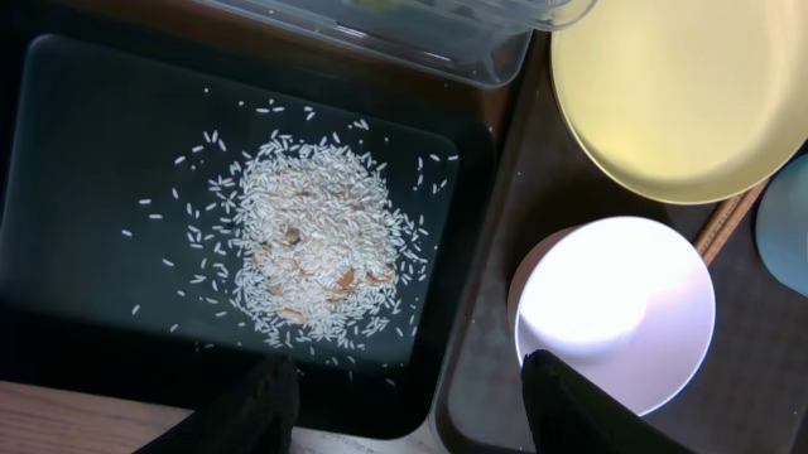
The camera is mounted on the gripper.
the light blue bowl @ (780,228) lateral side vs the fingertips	Right
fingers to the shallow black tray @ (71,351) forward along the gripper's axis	110 millimeters
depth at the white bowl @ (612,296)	274 millimeters
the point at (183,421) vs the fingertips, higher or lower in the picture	Lower
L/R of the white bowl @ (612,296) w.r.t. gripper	Right
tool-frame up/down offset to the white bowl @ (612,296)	90 millimeters down
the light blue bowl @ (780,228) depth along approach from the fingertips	173 millimeters
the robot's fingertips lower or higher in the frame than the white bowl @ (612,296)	Lower
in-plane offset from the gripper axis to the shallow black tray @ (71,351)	196 millimeters to the left and 97 millimeters down
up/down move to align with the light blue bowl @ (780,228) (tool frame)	48 millimeters down
